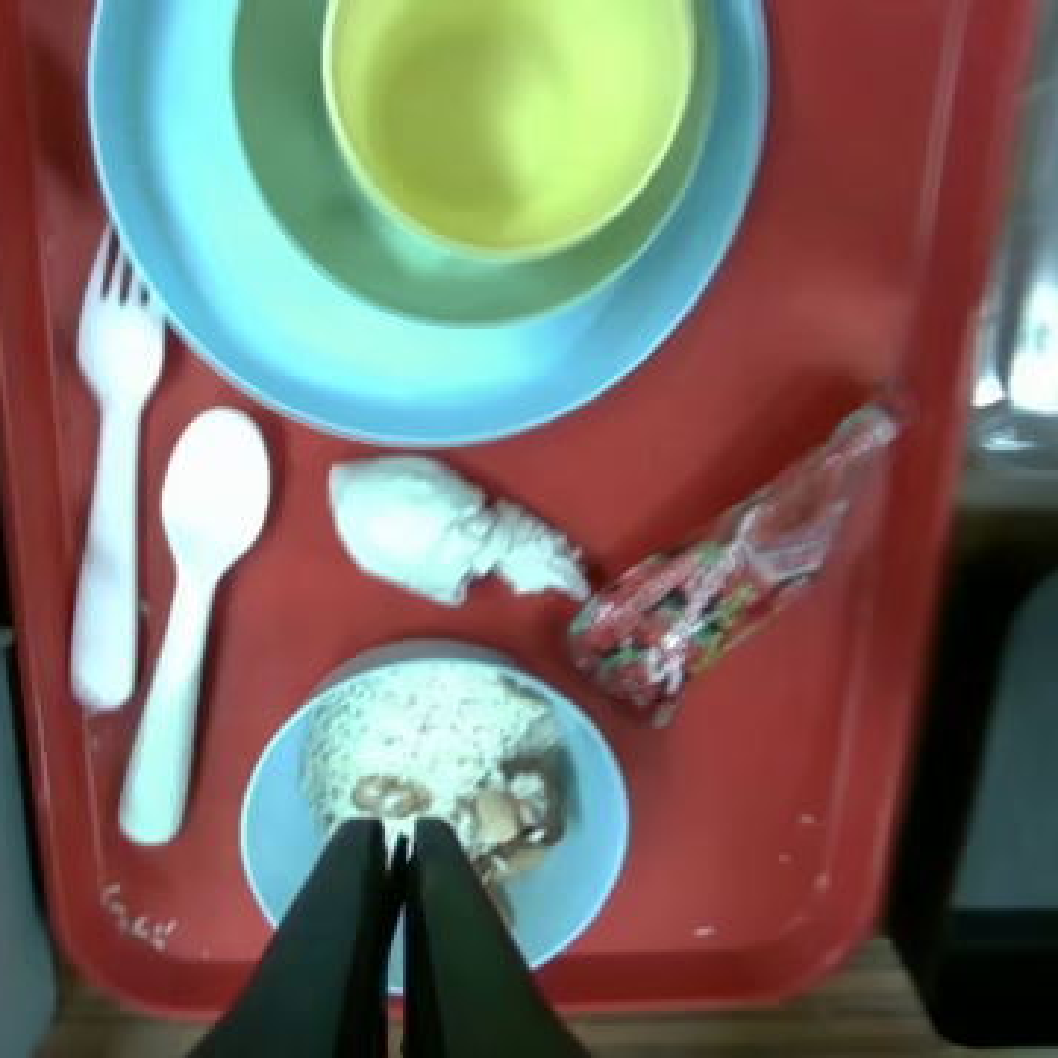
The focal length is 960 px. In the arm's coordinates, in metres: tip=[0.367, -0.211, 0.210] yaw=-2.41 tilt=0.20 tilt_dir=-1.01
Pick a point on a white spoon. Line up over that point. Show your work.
White spoon: at (216, 489)
Going straight down, the gripper lands at: (377, 479)
Error right in the image ≈ -0.051 m
Error up in the image ≈ -0.008 m
Image right, in the arm's axes = (cos(yaw), sin(yaw)) = (cos(-2.41), sin(-2.41)) = (-0.744, -0.668)
Image up, in the arm's axes = (-sin(yaw), cos(yaw)) = (0.668, -0.744)
Move = error right × image right + error up × image up = -0.051 × (-0.744, -0.668) + (-0.008) × (0.668, -0.744) = (0.033, 0.040) m
Target = tip + move = (0.367, -0.211) + (0.033, 0.040) = (0.400, -0.171) m
Distance to move = √(0.033² + 0.040²) = 0.052 m
Lined up before moving (within 0.02 m)? 0.052 ≥ 0.02, so no
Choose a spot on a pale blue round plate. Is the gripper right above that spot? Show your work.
Pale blue round plate: at (392, 380)
Going straight down, the gripper lands at: (377, 479)
Error right in the image ≈ 0.004 m
Error up in the image ≈ 0.027 m
Image right, in the arm's axes = (cos(yaw), sin(yaw)) = (cos(-2.41), sin(-2.41)) = (-0.744, -0.668)
Image up, in the arm's axes = (-sin(yaw), cos(yaw)) = (0.668, -0.744)
Move = error right × image right + error up × image up = 0.004 × (-0.744, -0.668) + 0.027 × (0.668, -0.744) = (0.015, -0.023) m
Target = tip + move = (0.367, -0.211) + (0.015, -0.023) = (0.382, -0.234) m
Distance to move = √(0.015² + (-0.023)²) = 0.027 m
Lined up (within 0.02 m)? 0.027 ≥ 0.02, so no
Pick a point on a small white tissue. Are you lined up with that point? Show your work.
Small white tissue: at (424, 533)
Going straight down, the gripper lands at: (377, 479)
Error right in the image ≈ 0.014 m
Error up in the image ≈ -0.016 m
Image right, in the arm's axes = (cos(yaw), sin(yaw)) = (cos(-2.41), sin(-2.41)) = (-0.744, -0.668)
Image up, in the arm's axes = (-sin(yaw), cos(yaw)) = (0.668, -0.744)
Move = error right × image right + error up × image up = 0.014 × (-0.744, -0.668) + (-0.016) × (0.668, -0.744) = (-0.021, 0.003) m
Target = tip + move = (0.367, -0.211) + (-0.021, 0.003) = (0.346, -0.208) m
Distance to move = √((-0.021)² + 0.003²) = 0.021 m
Lined up (within 0.02 m)? 0.021 ≥ 0.02, so no
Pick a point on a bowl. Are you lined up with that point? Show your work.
Bowl: at (562, 891)
Going straight down, the gripper lands at: (377, 479)
Error right in the image ≈ 0.061 m
Error up in the image ≈ -0.140 m
Image right, in the arm's axes = (cos(yaw), sin(yaw)) = (cos(-2.41), sin(-2.41)) = (-0.744, -0.668)
Image up, in the arm's axes = (-sin(yaw), cos(yaw)) = (0.668, -0.744)
Move = error right × image right + error up × image up = 0.061 × (-0.744, -0.668) + (-0.140) × (0.668, -0.744) = (-0.139, 0.063) m
Target = tip + move = (0.367, -0.211) + (-0.139, 0.063) = (0.228, -0.148) m
Distance to move = √((-0.139)² + 0.063²) = 0.153 m
Lined up (within 0.02 m)? 0.153 ≥ 0.02, so no
